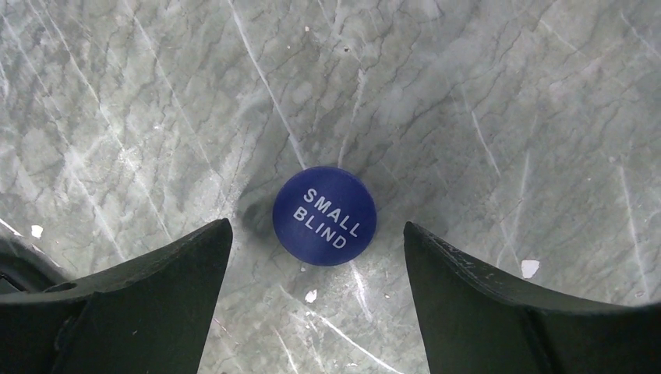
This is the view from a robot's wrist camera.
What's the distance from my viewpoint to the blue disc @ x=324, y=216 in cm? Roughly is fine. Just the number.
16

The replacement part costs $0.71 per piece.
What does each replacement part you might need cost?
$0.71

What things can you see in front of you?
A blue small blind button, a grey marbled surface and black gripper fingers

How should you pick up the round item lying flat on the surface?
Grip it gently by its edges

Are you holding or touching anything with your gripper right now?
No, your gripper fingers are open and not holding anything.

